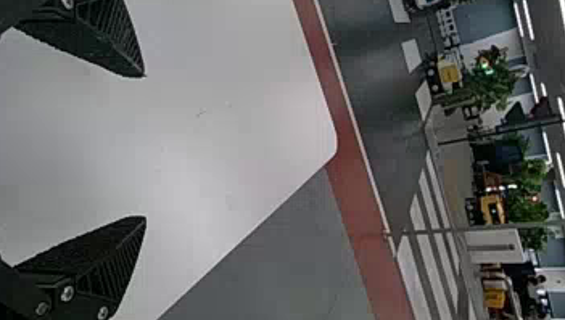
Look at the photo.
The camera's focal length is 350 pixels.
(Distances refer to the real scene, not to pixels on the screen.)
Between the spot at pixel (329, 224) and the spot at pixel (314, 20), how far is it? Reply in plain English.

About 1.68 meters.

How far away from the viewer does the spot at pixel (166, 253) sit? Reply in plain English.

Its depth is about 0.29 meters.

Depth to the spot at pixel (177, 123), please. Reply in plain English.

I'd say 0.32 meters.

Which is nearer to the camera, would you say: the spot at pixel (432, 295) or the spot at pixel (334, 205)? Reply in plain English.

The spot at pixel (334, 205) is in front.

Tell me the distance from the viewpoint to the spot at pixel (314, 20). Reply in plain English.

It's about 2.88 meters away.

